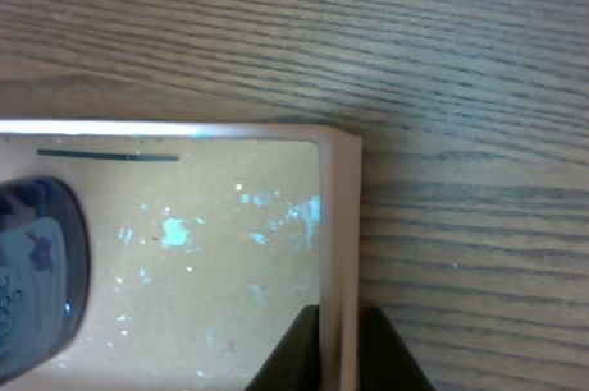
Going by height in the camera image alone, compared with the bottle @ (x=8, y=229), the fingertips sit lower.
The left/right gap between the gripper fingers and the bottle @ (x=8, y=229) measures 120 millimeters to the left.
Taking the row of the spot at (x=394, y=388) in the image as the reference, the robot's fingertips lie above it.
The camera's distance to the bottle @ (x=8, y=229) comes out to 150 millimeters.
